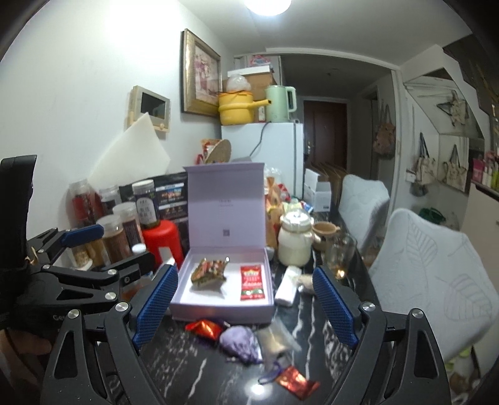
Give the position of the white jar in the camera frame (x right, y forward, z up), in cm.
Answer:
(13.5, 48.7, -6.4)
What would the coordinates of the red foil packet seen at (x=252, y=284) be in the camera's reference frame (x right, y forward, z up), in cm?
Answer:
(1.7, 46.0, -18.2)
